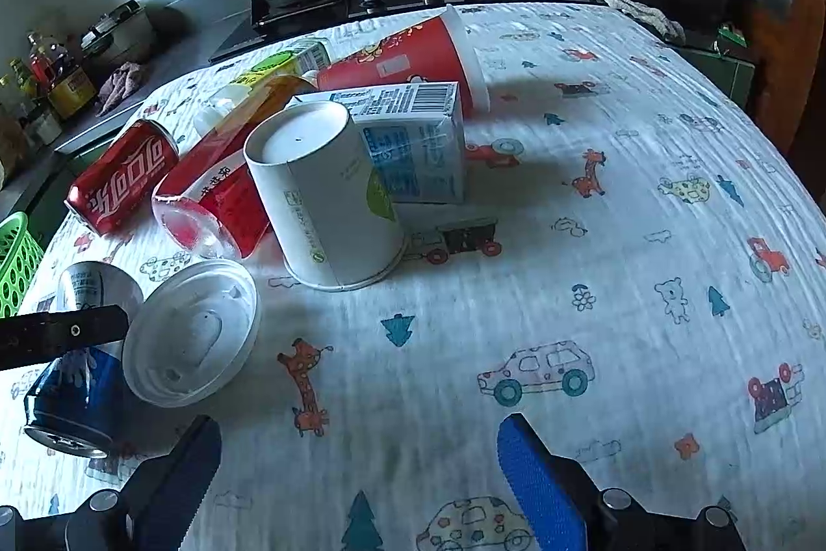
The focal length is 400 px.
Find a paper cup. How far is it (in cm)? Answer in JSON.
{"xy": [326, 200], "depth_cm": 17.2}
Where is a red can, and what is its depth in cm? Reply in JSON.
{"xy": [121, 179], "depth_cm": 29.6}
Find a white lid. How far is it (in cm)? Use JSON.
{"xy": [193, 335], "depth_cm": 22.3}
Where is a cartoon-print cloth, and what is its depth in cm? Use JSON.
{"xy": [637, 279], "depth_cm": 17.3}
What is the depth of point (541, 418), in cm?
15.5
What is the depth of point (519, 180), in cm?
22.8
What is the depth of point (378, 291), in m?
0.211
